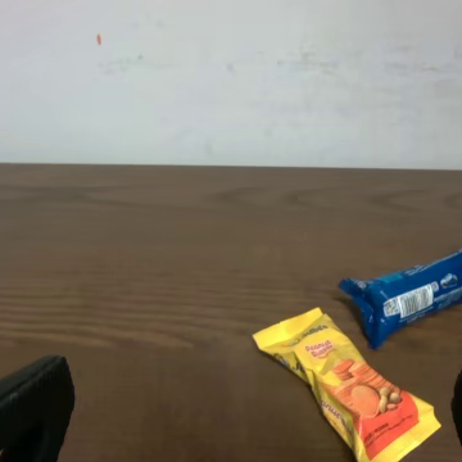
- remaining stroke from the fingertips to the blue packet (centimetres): 19
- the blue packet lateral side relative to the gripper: right
